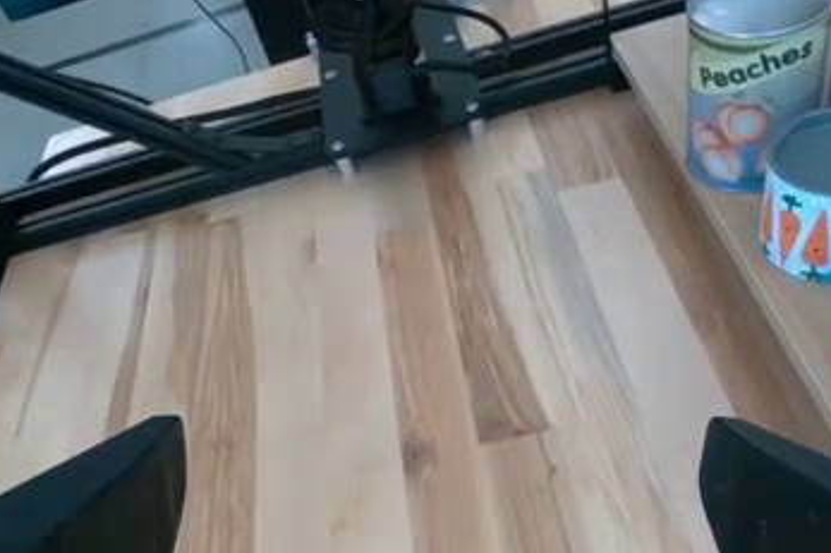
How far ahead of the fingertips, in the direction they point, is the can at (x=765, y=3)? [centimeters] Approx. 31.3 cm
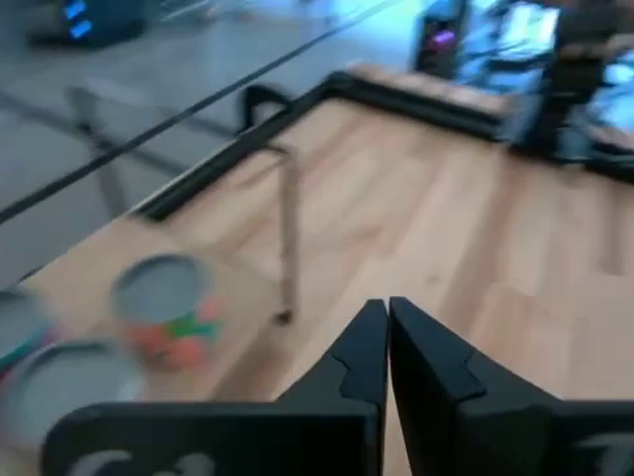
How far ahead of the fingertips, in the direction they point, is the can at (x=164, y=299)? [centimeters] Approx. 15.8 cm
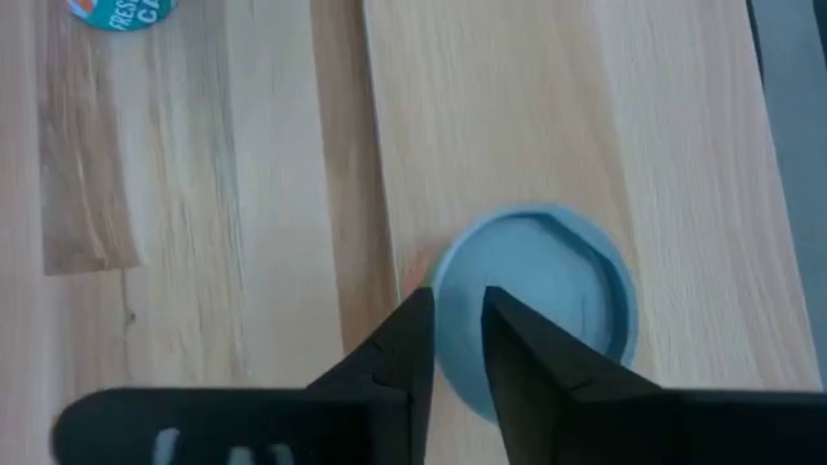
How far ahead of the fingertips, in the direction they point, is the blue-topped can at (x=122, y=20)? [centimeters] Approx. 12.6 cm
